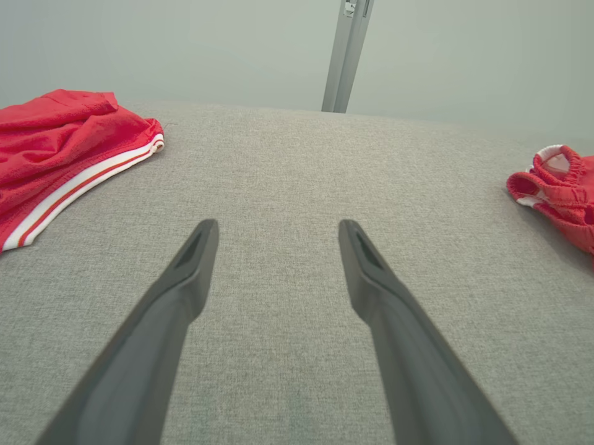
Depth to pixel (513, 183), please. 302 millimetres
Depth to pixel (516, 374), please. 186 millimetres
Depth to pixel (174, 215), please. 227 millimetres
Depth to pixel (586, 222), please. 252 millimetres
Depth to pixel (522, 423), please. 169 millimetres
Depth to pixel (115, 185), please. 240 millimetres
